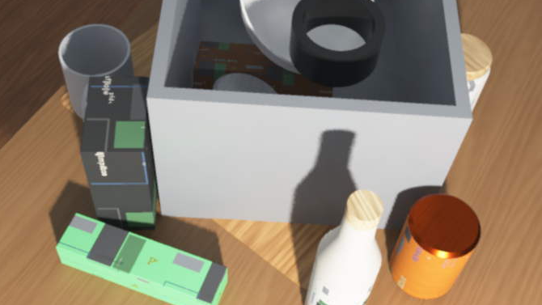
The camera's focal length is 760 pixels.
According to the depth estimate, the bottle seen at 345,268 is 67.7 centimetres from the camera.
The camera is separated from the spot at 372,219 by 62.0 centimetres.
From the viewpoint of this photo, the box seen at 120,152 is 72.8 centimetres away.
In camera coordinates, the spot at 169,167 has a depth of 78.6 centimetres.
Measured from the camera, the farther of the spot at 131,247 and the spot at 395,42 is the spot at 395,42.
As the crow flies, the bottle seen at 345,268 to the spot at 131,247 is 24.9 centimetres.
